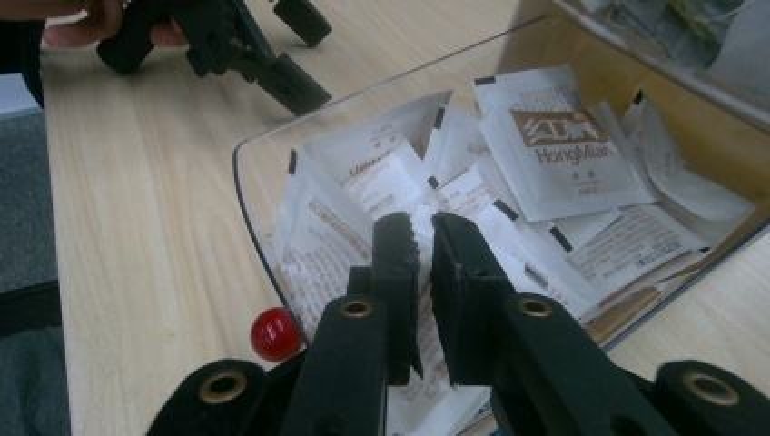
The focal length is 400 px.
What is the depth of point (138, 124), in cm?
22.6
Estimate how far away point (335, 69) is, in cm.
29.4
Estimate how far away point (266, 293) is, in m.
0.17
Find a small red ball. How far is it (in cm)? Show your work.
Position in the image: (276, 333)
Endpoints: (252, 346), (295, 325)
Apparent span = √((295 − 252)² + (346 − 325)²) = 48 px
Physical span ≈ 1.5 cm
Depth = focal length × physical span ÷ apparent span = 400 × 1.5 ÷ 48 = 12.5 cm
